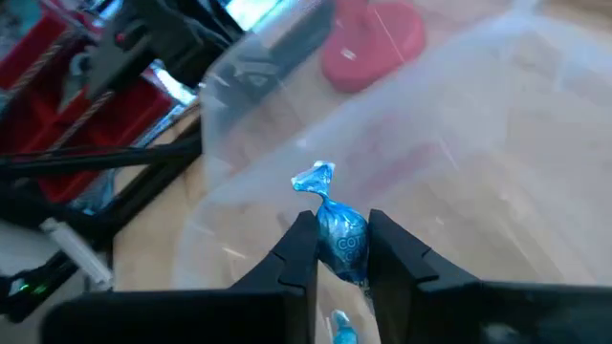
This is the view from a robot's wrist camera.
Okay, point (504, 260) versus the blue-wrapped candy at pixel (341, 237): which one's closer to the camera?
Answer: It looks like the blue-wrapped candy at pixel (341, 237) is nearer.
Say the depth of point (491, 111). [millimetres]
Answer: Point (491, 111) sits about 307 millimetres away.
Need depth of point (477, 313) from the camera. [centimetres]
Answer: It's roughly 3.9 centimetres from the lens.
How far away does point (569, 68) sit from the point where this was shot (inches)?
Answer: About 11.3 inches from the camera.
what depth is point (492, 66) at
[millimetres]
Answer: About 329 millimetres.
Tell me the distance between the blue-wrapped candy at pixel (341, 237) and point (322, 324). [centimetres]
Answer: approx 24.4 centimetres
